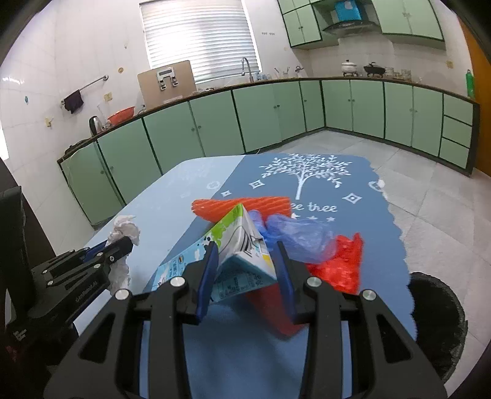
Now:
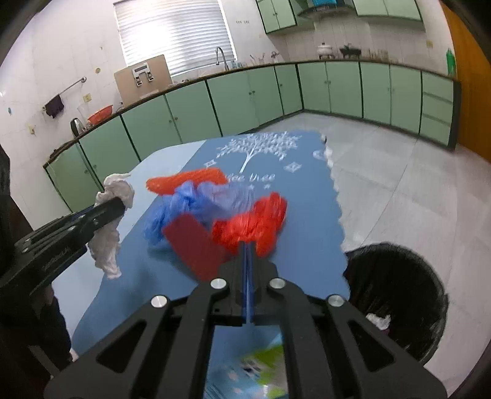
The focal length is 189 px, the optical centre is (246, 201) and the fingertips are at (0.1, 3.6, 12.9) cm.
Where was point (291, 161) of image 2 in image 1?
[350, 192]
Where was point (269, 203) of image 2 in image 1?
[355, 247]
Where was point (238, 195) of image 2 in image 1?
[322, 237]
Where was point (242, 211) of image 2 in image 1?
[329, 255]
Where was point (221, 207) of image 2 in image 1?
[305, 250]
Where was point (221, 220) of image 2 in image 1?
[309, 265]
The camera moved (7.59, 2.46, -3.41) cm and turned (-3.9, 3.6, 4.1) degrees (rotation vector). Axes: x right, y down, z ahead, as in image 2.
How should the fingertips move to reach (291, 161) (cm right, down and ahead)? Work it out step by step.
Same point in image 1: (350, 192)
Lens distortion: too large to triangulate
Estimated depth ≈ 34.2 cm
Right of the camera ≈ 8.5 cm
Down from the camera ≈ -7.4 cm
Offset = (right, down, depth) − fingertips = (8.5, -7.4, 34.2) − (0.1, 3.6, 12.9) = (8.4, -11.0, 21.3) cm
If I closed now, would that point be between the fingertips? no
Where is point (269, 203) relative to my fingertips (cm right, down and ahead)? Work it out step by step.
Same point in image 1: (355, 247)
Lens distortion: too large to triangulate
Estimated depth ≈ 20.9 cm
Right of the camera = (x − centre x) × depth ÷ focal length = (269 − 246) × 20.9 ÷ 189 = 2.5 cm
Down from the camera = (y − centre y) × depth ÷ focal length = (203 − 201) × 20.9 ÷ 189 = 0.2 cm
Offset = (right, down, depth) − fingertips = (2.5, 0.2, 20.9) − (0.1, 3.6, 12.9) = (2.4, -3.4, 8.0) cm
If I closed now, would that point be between the fingertips? no
